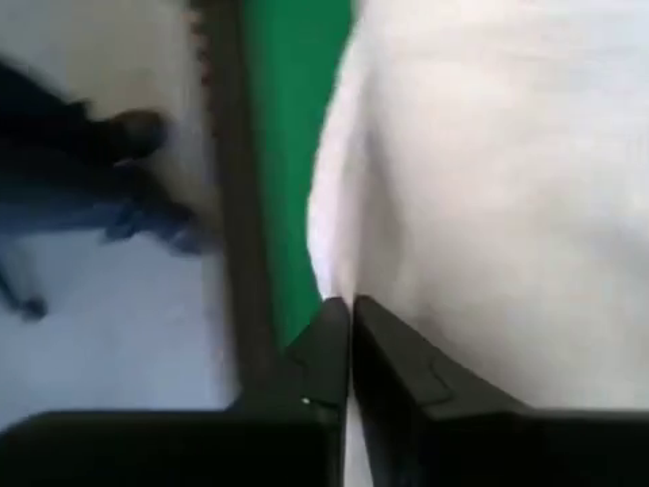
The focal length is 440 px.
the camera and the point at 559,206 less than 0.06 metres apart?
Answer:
no
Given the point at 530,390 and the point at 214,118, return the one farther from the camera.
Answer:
The more distant is the point at 214,118.
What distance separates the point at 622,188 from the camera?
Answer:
0.103 metres from the camera.
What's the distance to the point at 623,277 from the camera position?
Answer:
Depth: 0.105 metres.
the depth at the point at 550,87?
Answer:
0.105 metres or so.
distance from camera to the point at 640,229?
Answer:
Depth: 0.103 metres.
